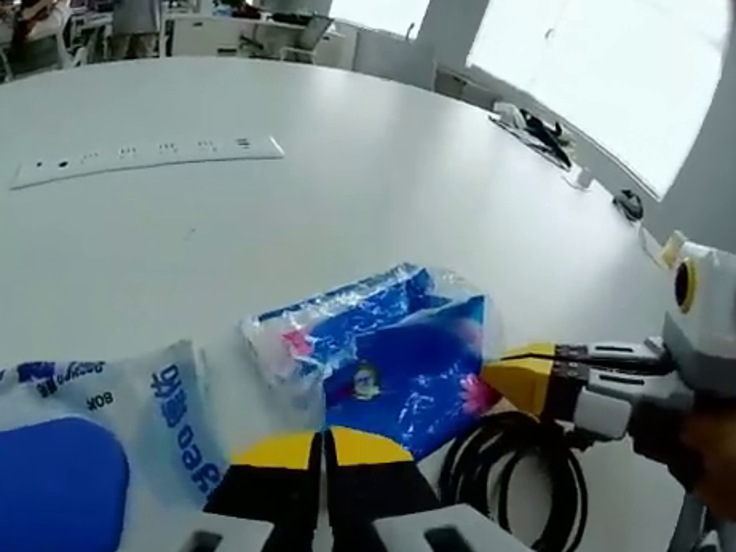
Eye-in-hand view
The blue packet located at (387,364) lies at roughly 17.3 centimeters from the camera.
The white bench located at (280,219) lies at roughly 25.5 centimeters from the camera.
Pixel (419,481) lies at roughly 7.8 centimeters from the camera.
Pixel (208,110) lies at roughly 37.7 centimeters from the camera.
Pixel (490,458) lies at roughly 16.2 centimeters from the camera.
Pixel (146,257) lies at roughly 18.3 centimeters from the camera.
